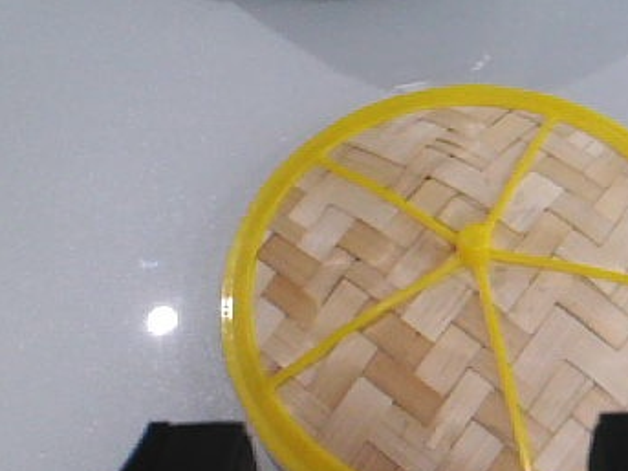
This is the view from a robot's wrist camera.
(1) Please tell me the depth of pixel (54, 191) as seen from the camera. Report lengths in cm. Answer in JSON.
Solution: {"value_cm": 46.5}
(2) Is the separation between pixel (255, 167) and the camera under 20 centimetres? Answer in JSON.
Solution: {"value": false}
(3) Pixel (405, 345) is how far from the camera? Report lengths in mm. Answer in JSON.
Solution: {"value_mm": 356}
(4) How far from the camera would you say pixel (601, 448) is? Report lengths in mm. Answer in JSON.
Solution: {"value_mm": 98}
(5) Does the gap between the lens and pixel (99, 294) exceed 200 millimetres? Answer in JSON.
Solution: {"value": true}
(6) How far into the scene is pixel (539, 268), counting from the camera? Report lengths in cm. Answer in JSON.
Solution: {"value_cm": 36.2}
